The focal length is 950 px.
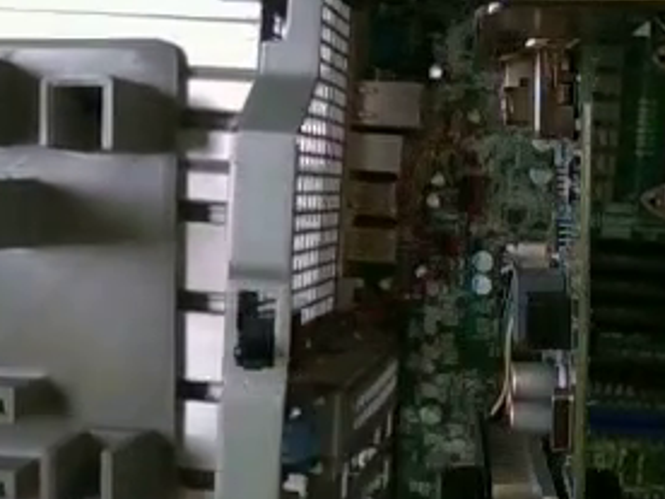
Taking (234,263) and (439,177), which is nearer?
(234,263)

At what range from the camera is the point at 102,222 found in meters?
0.431

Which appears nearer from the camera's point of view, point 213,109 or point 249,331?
point 249,331

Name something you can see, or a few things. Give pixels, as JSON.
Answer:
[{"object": "gpu", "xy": [533, 386]}]

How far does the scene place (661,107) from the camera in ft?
1.169

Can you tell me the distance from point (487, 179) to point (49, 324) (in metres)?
0.206

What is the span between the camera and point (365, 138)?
35.7 cm

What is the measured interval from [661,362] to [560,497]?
0.791 ft

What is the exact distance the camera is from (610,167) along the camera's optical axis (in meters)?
0.361

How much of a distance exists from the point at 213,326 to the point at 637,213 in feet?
0.622

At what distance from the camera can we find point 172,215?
1.398 ft

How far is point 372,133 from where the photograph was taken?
0.360 m

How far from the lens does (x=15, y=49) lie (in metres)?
0.438

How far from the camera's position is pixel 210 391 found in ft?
1.408

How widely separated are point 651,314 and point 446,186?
9.5 centimetres

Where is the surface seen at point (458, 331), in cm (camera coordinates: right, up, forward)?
(5.2, -3.3, 38.2)

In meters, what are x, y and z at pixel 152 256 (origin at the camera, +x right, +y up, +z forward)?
(-0.077, -0.003, 0.428)

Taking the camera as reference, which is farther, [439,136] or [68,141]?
[68,141]
